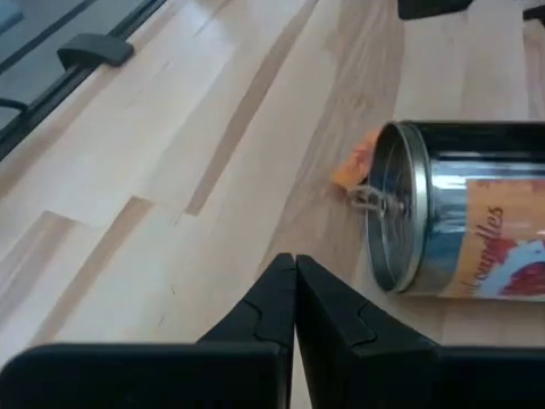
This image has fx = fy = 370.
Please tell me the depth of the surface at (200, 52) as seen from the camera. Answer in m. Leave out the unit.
0.302

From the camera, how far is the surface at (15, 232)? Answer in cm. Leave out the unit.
19.9

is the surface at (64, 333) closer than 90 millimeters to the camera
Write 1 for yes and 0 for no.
0

